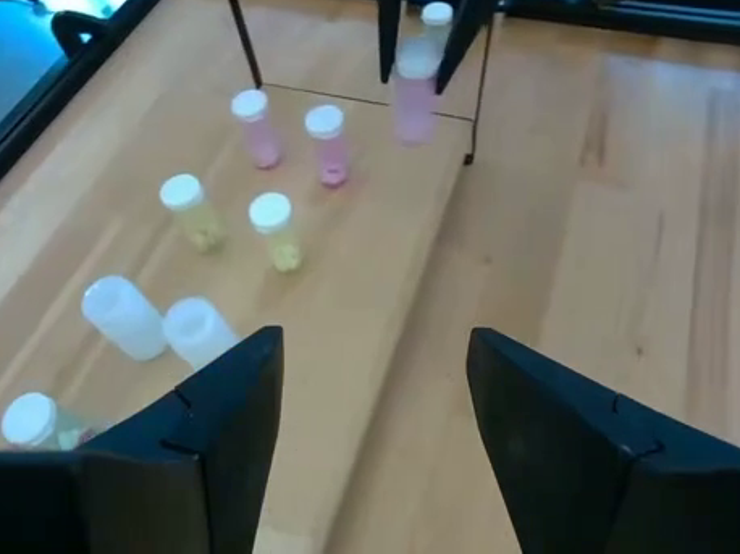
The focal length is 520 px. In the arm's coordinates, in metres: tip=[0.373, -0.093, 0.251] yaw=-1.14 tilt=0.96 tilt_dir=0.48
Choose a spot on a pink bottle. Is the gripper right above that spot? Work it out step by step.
Pink bottle: pixel (249, 104)
Going straight down, the gripper lands at: (374, 538)
Gap right in the picture ≈ -0.078 m
Gap up in the picture ≈ 0.268 m
Picture right, in the arm's axes = (cos(yaw), sin(yaw)) = (cos(-1.14), sin(-1.14)) = (0.418, -0.909)
Picture up, in the arm's axes = (-sin(yaw), cos(yaw)) = (0.909, 0.418)
Move = gap right * picture right + gap up * picture up = -0.078 * (0.418, -0.909) + 0.268 * (0.909, 0.418) = (0.211, 0.183) m
Target = tip + move = (0.373, -0.093) + (0.211, 0.183) = (0.584, 0.090) m
Length of the move = sqrt(0.211^2 + 0.183^2) = 0.279 m
Lined up (within 0.02 m)? 0.279 >= 0.02, so no
